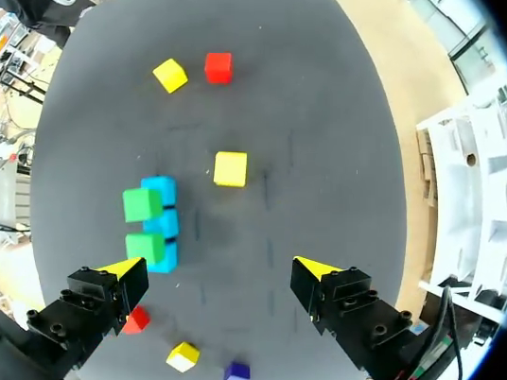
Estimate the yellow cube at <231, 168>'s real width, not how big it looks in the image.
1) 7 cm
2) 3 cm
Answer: 2
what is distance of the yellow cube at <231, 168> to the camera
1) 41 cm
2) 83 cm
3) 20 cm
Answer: 3
